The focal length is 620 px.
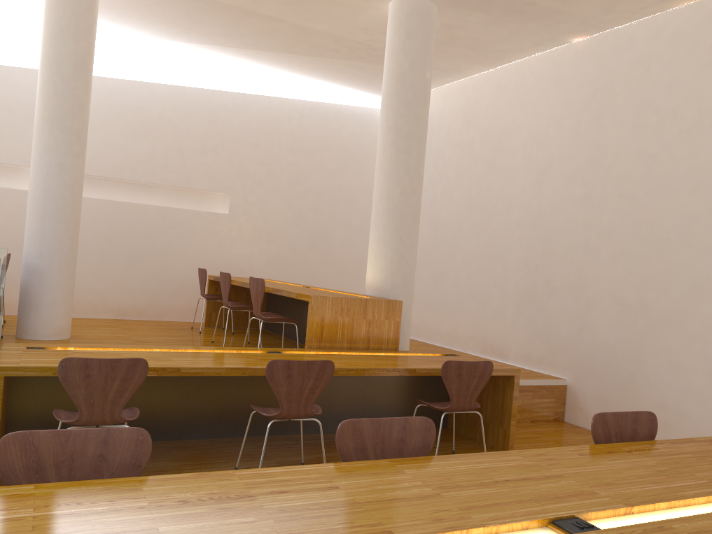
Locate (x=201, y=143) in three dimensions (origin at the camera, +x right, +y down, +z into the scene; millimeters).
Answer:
(-1903, -1531, 7668)

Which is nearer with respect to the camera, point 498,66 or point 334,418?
point 334,418

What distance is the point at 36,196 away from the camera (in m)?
5.24

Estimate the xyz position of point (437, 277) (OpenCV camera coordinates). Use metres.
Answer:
(0.98, 0.13, 7.52)

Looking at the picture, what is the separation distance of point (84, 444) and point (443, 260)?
6.03m

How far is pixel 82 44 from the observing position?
5.33 metres

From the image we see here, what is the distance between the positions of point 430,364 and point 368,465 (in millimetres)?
2306

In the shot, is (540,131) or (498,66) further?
(498,66)

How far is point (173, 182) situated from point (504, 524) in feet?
22.1

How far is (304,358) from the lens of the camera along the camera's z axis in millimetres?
3928

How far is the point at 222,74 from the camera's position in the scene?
787 cm

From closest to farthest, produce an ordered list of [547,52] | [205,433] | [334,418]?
[205,433]
[334,418]
[547,52]

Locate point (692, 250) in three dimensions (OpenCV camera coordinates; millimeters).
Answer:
(2483, -119, 4580)

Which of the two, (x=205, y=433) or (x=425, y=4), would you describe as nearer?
(x=205, y=433)

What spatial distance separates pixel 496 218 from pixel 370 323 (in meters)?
2.58

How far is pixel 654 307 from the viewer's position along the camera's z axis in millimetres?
4824

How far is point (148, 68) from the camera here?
7473 mm

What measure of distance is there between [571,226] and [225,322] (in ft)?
13.2

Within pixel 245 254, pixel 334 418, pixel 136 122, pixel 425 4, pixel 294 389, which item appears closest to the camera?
pixel 294 389

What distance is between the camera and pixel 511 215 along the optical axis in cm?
641

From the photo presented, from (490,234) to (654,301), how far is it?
2.14 metres

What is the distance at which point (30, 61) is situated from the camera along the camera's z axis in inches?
272

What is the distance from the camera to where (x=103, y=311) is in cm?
723
